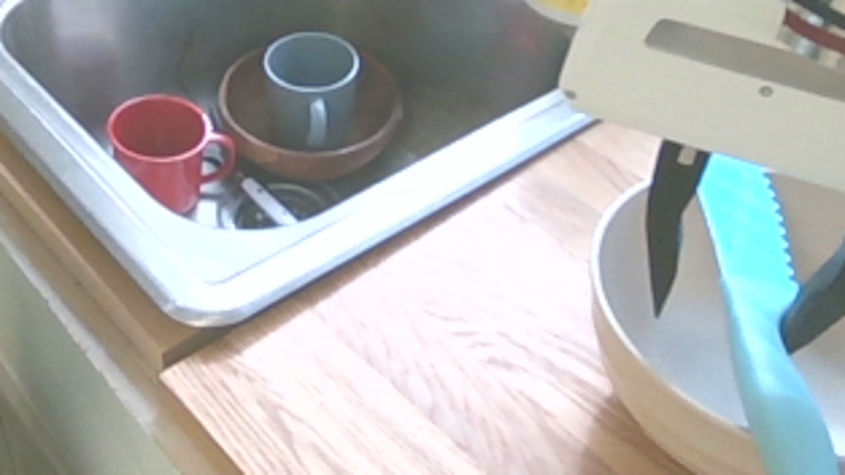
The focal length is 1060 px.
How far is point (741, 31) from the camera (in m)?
0.404
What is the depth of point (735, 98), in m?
0.414
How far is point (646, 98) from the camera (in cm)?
43.0
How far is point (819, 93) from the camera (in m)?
0.399
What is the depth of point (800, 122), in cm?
40.7
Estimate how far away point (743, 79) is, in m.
0.409
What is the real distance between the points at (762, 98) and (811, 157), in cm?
3.1
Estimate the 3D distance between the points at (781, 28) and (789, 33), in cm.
0.3
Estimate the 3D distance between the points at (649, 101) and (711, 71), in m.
0.027
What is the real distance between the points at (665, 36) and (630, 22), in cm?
1.5
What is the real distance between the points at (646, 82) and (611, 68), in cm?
1.5
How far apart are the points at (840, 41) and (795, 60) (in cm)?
2.6
